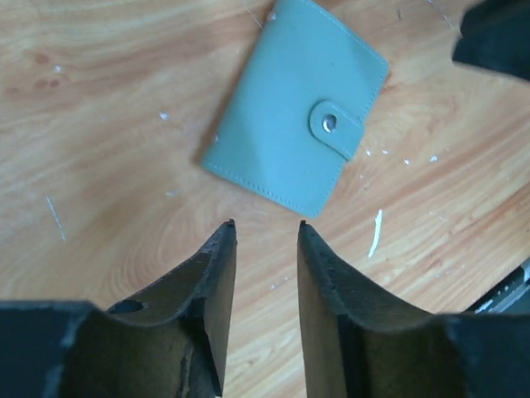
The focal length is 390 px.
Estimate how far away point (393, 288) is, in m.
0.286
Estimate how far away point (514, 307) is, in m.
0.358
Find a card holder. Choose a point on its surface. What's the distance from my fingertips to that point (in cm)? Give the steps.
Where the fingertips would meet: pixel (267, 230), depth ≈ 14.9 cm
Card holder: pixel (291, 128), depth ≈ 21.0 cm
Forward = object depth - fingertip depth = 21.0 - 14.9 = 6.1 cm
Right of the fingertips ≈ 1.2 cm
Down from the fingertips ≈ -4.7 cm
Distance = sqrt(forward^2 + right^2 + down^2) = sqrt(6.1^2 + 1.2^2 + (-4.7)^2) = 7.8 cm
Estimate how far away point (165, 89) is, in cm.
19.7
